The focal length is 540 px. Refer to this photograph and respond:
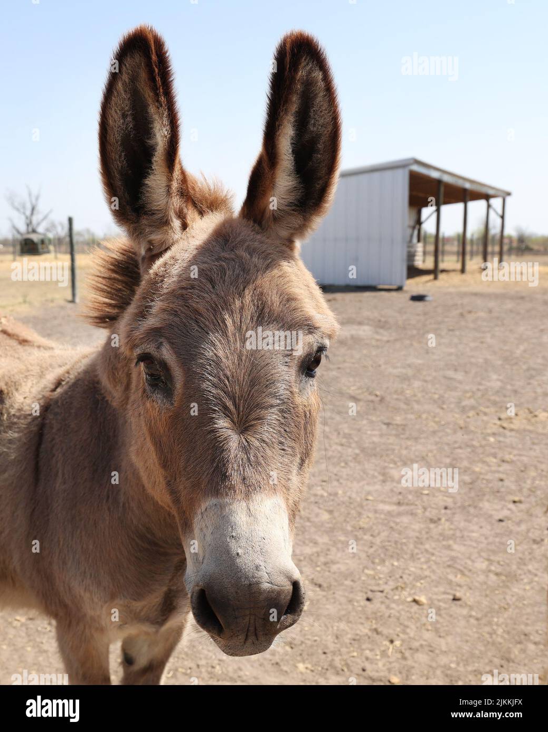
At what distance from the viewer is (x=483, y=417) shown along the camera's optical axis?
7.76 m

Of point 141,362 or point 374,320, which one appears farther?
point 374,320

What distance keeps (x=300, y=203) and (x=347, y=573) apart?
321 centimetres

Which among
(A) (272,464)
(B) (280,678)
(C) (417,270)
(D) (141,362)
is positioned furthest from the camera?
(C) (417,270)

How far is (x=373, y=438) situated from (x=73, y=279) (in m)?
13.2

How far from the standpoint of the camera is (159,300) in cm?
204

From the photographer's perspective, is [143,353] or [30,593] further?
[30,593]

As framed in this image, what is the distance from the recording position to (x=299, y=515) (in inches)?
212

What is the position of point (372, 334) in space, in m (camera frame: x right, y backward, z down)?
(2.47, -13.38, -0.79)

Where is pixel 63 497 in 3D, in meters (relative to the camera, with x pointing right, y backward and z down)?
(-1.02, -2.59, 0.64)

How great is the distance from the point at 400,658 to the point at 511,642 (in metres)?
0.80

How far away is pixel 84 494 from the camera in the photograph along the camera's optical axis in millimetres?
2578

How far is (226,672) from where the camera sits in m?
3.54

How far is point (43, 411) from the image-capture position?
9.67ft

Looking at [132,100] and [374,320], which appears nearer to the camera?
[132,100]

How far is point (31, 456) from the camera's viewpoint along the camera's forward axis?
281cm

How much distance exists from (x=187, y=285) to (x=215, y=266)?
13 centimetres

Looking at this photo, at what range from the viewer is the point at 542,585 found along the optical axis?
427cm

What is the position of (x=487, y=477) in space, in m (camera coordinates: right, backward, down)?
(2.39, -5.99, 1.25)

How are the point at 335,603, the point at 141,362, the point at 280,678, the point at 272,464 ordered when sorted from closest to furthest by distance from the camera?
1. the point at 272,464
2. the point at 141,362
3. the point at 280,678
4. the point at 335,603

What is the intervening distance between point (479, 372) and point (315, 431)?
861 cm

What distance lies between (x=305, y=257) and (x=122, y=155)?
81.7 feet

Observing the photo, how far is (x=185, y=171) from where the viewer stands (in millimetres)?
2525
